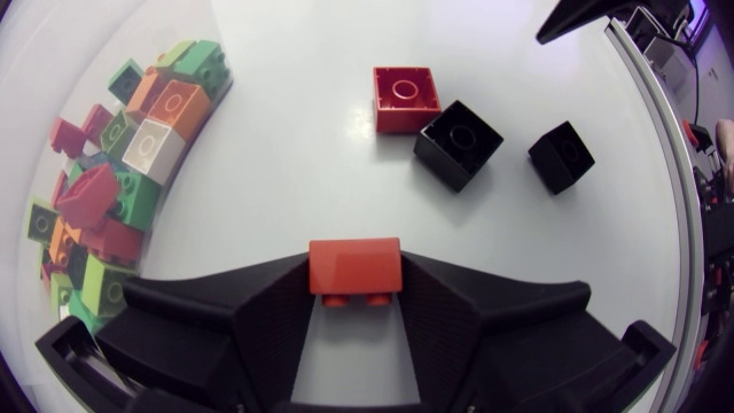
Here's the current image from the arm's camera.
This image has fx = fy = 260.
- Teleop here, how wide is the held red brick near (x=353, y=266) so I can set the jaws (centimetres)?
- 1.9cm
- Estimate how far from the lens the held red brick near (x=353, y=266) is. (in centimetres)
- 8.5cm
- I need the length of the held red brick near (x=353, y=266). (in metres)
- 0.032m
